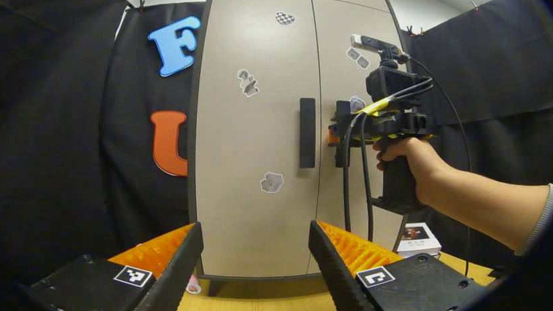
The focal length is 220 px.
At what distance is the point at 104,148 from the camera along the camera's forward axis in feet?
2.24

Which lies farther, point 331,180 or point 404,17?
point 404,17

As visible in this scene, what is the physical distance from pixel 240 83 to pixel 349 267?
0.38 m

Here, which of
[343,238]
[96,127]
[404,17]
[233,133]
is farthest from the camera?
[404,17]

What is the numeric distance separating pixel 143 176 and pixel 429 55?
1.67 meters

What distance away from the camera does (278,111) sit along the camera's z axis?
39.5 cm

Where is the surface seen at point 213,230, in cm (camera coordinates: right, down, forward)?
(-12.5, 18.0, 40.5)

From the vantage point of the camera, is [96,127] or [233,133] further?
[96,127]

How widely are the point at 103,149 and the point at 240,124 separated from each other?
718mm

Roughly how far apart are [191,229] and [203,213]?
289 mm

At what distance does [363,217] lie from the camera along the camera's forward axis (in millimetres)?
441

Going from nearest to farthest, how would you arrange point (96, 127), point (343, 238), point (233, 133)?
1. point (343, 238)
2. point (233, 133)
3. point (96, 127)

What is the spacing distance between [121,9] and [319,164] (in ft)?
3.58

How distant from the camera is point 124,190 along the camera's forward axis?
0.74 meters

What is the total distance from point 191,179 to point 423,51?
143.9 centimetres

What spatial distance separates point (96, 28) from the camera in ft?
1.52

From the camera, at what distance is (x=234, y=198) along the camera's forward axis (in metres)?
0.40

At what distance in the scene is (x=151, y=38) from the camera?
695 mm

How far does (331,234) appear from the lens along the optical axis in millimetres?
131

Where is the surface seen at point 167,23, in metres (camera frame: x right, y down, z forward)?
(-0.497, -0.670, 0.705)

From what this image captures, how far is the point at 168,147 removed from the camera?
0.78 meters

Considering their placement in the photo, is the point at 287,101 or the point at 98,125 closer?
the point at 287,101

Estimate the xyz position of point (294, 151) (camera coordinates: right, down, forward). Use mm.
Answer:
(34, -9, 406)
